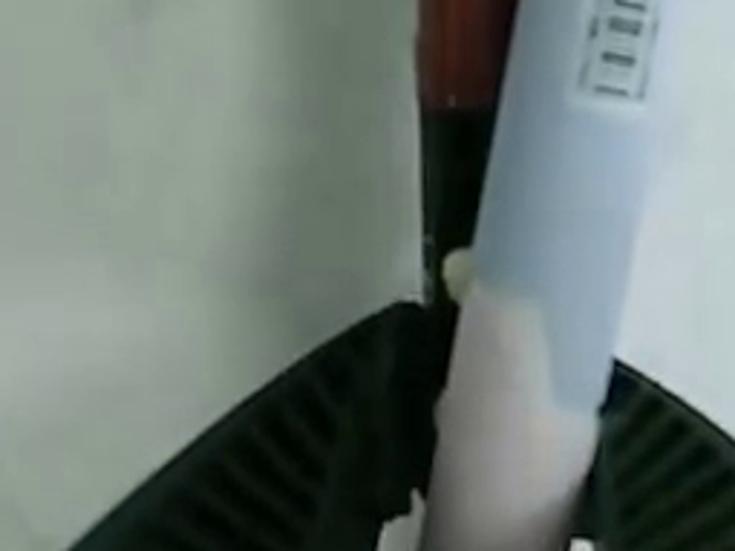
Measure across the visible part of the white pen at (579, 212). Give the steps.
Real span ~ 1.3 cm
Endpoints: (484, 194), (637, 224)
Apparent span = sqrt((637 - 484)**2 + (224 - 194)**2) = 156 px
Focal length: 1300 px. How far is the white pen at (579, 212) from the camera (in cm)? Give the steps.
Distance from the camera = focal length * real span / apparent span = 1300 * 1.3 / 156 = 10.8 cm
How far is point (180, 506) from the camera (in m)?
0.101
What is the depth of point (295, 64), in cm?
13.6
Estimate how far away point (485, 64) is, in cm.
11.3
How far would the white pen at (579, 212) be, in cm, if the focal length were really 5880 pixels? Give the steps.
Distance from the camera = focal length * real span / apparent span = 5880 * 1.3 / 156 = 49.0 cm
